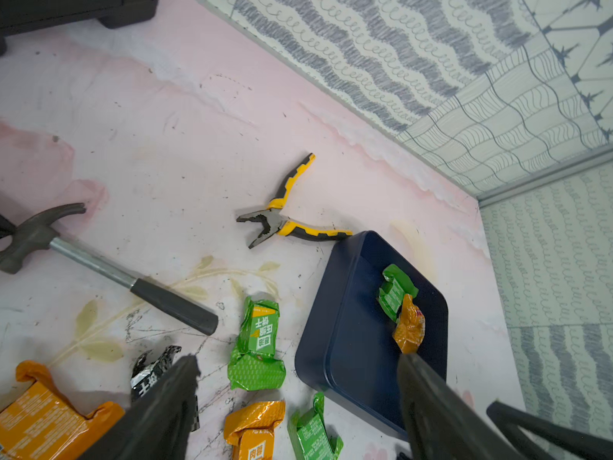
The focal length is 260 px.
If the orange packet @ (409,332) is ranked as more distant from the camera than the green cookie packet @ (256,371), is that ranking wrong or correct?
Options: wrong | correct
-> correct
On which side should I place a label so it sits over the orange packet @ (409,332), left or right?
Options: right | left
-> right
Suppose the picture were reflected as in a mirror. Where would the gripper sit relative to the orange packet @ (409,332), right or left?
Options: left | right
-> right
